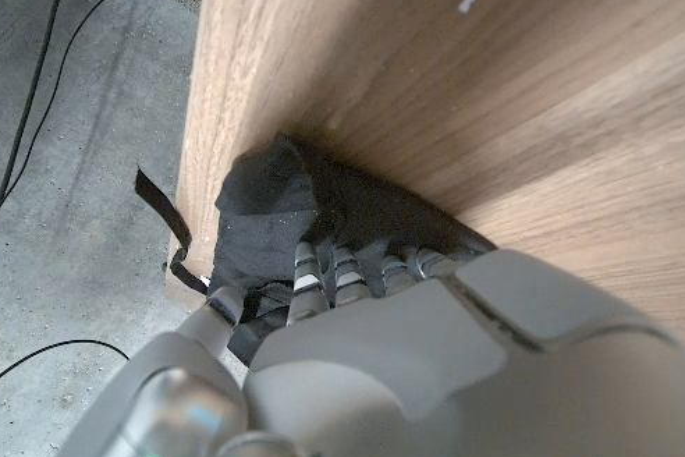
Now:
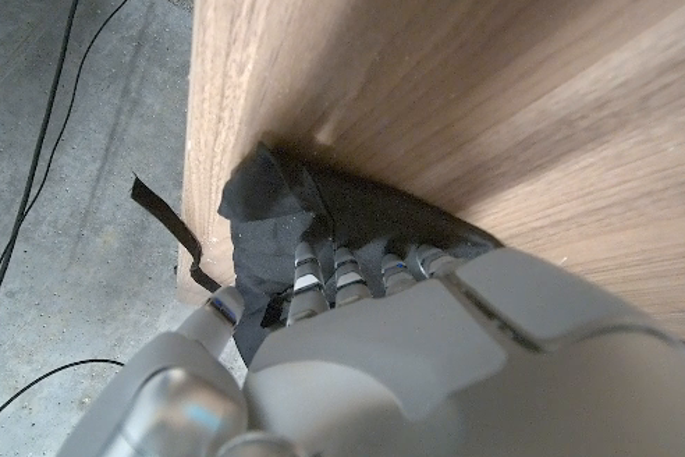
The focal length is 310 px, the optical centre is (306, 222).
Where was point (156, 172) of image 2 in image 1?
[146, 166]
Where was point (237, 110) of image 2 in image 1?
[238, 112]
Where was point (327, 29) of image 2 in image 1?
[335, 38]
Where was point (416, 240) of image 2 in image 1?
[417, 243]
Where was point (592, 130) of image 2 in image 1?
[587, 147]
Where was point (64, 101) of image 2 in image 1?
[48, 89]
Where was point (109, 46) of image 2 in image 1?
[99, 36]
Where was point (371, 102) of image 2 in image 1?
[373, 110]
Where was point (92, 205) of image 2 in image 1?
[79, 198]
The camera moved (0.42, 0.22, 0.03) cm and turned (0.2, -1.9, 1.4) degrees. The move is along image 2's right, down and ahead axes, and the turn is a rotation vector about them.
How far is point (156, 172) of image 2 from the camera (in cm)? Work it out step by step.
In image 1: (146, 166)
Lens distortion: small
Without the rotation = (146, 166) rotated by (-0.2, 1.9, -1.4) degrees = (158, 172)
Shift in x = 158 − 156 = 2 px, too small to triangulate
Estimated depth ≈ 91.2 cm
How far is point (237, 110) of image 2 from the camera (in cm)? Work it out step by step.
In image 1: (238, 112)
Lens distortion: small, but non-square pixels can throw off triangulation
Estimated depth ≈ 13.6 cm
